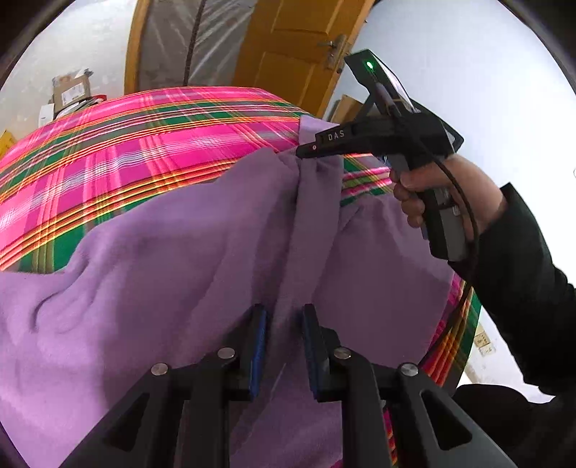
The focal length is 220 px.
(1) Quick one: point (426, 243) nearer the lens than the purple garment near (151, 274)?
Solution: no
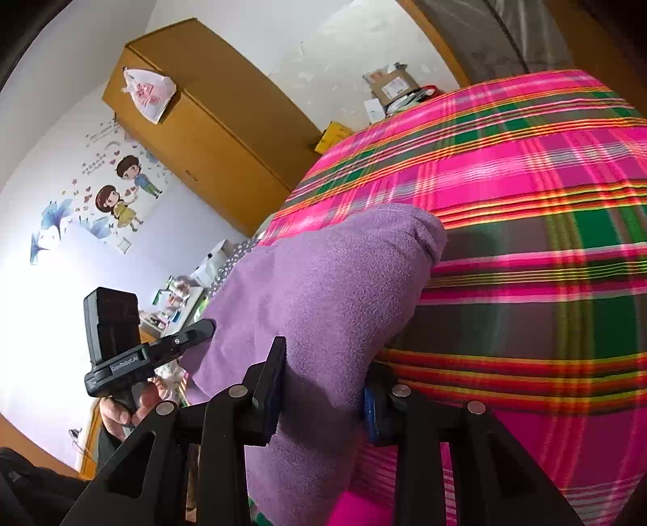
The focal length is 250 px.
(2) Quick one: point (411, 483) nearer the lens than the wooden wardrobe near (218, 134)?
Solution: yes
